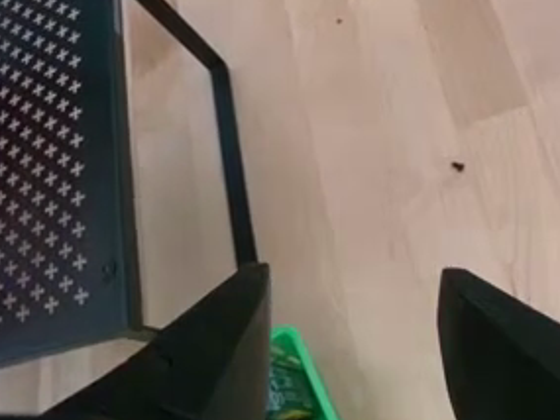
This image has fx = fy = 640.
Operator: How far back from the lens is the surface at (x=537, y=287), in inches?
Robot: Around 14.0 inches
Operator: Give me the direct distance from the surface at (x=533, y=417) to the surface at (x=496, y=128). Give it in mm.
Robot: Around 345 millimetres
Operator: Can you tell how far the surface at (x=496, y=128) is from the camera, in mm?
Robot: Around 393 millimetres
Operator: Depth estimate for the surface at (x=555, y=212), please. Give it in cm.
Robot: Around 36.4 centimetres
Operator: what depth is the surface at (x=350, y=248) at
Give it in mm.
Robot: Around 405 millimetres
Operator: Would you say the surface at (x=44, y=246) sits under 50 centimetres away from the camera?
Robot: Yep
